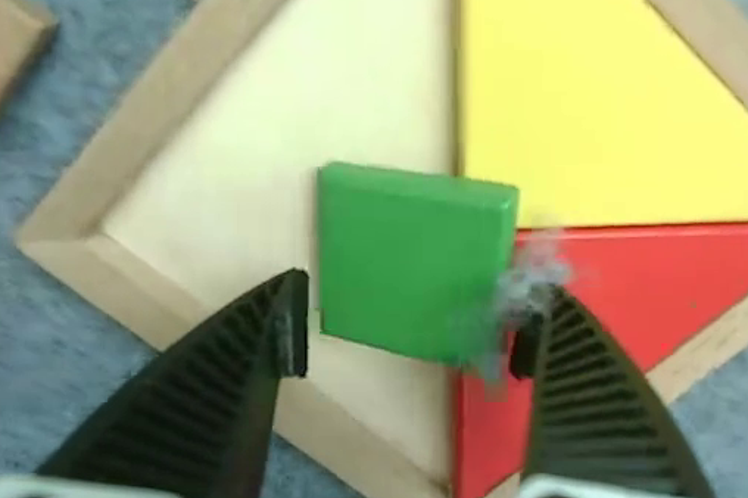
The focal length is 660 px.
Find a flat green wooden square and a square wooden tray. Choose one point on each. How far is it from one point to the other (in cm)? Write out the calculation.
Flat green wooden square: pixel (415, 257), depth ≈ 11.9 cm
Square wooden tray: pixel (208, 56), depth ≈ 11.4 cm
Difference across the image ≈ 5.0 cm
Depth difference = 11.9 - 11.4 = 0.5 cm
Total distance = sqrt(difference across the image^2 + depth difference^2) = sqrt(5.0^2 + 0.5^2) = 5.0 cm
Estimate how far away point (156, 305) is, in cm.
13.3
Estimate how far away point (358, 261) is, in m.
0.124
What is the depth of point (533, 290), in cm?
10.9
